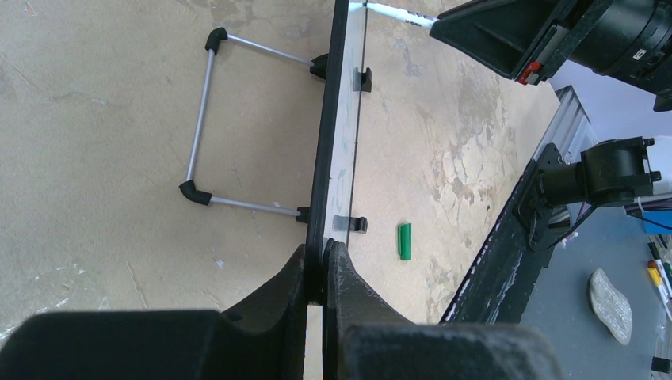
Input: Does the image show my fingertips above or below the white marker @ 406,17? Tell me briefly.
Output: The fingertips appear below the white marker @ 406,17 in the image.
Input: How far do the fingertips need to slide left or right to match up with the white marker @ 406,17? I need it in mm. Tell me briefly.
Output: About 66 mm to the right, I think.
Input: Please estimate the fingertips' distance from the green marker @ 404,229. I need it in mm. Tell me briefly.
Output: Something like 249 mm.
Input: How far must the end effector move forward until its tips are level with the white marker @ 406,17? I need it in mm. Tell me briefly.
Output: Still 234 mm.
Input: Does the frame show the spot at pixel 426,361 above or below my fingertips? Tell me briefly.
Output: The spot at pixel 426,361 appears below the fingertips in the frame.
